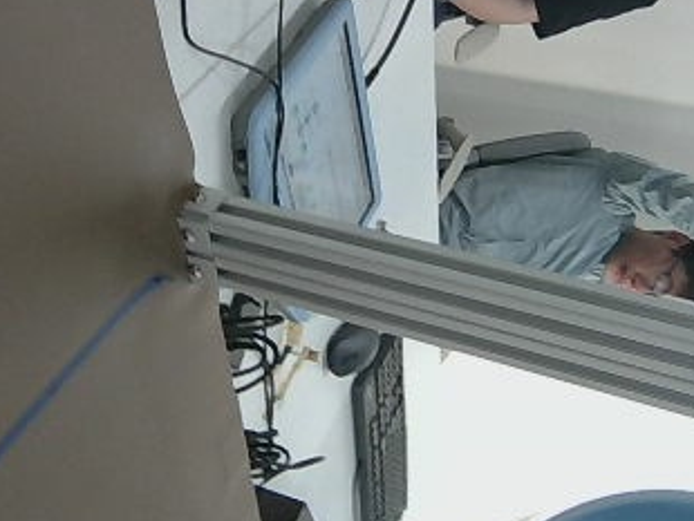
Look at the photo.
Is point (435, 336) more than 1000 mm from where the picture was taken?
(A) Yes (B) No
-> B
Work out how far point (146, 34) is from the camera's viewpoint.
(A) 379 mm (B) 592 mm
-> B
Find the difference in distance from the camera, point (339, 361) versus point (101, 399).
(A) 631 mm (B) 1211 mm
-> A
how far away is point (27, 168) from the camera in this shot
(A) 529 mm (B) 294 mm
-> A
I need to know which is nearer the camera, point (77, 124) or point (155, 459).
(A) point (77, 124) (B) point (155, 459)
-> A
